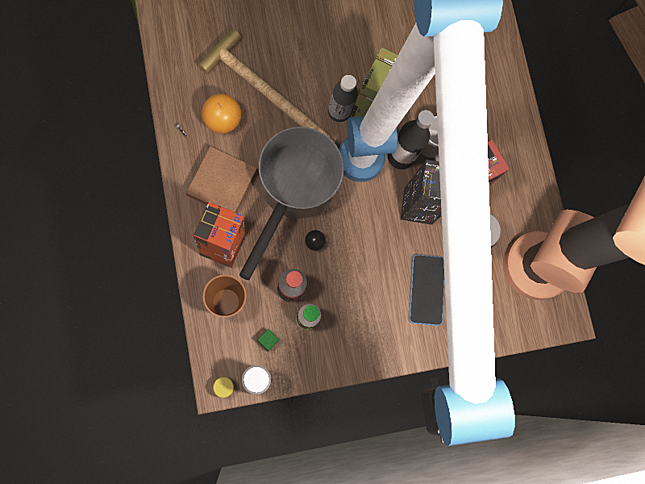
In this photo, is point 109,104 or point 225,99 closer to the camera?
point 225,99

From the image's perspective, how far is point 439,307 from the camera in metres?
1.55

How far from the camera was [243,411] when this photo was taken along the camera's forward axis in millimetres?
2288

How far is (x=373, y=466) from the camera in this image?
1.61m

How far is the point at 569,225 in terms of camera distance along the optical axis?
138.5 centimetres

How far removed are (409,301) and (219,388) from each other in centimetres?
42.5

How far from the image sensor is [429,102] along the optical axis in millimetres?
1643

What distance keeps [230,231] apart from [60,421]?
1.22 metres

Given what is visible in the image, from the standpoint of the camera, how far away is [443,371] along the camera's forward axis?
2374mm

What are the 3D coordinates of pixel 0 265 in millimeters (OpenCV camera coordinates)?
(-993, 73, 2303)

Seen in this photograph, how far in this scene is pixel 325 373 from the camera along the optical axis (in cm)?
150.5

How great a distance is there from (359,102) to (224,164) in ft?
1.00

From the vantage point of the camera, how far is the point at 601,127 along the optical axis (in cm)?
259.5

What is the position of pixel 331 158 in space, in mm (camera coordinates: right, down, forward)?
(19, -175, 1565)

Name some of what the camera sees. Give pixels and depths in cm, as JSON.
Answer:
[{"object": "block", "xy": [268, 340], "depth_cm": 147.5}, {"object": "box", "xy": [219, 234], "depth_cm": 134.0}, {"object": "bottle", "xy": [291, 285], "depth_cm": 139.1}]

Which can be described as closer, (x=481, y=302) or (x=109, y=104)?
(x=481, y=302)

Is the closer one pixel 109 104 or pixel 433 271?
pixel 433 271

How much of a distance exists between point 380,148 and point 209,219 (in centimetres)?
35.3
